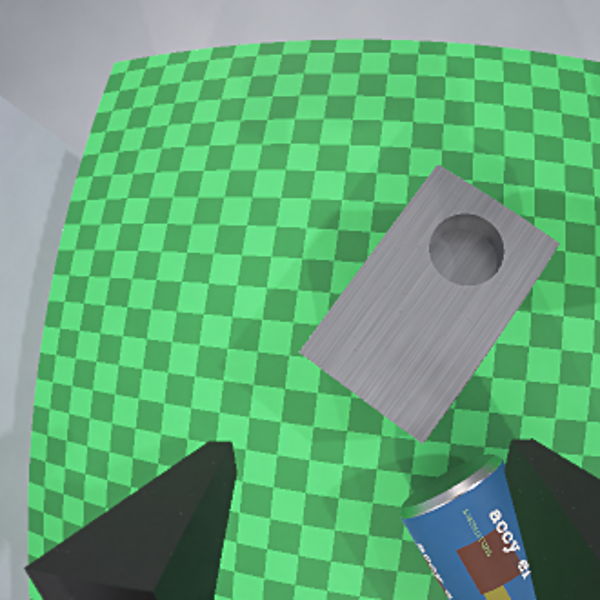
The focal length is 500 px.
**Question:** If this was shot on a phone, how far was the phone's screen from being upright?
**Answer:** 72 deg

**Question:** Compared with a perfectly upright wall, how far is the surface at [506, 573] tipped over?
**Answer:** 83 deg

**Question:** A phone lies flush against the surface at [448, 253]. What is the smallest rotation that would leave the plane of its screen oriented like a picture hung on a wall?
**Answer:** 90 deg

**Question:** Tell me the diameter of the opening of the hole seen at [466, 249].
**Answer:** 4 centimeters

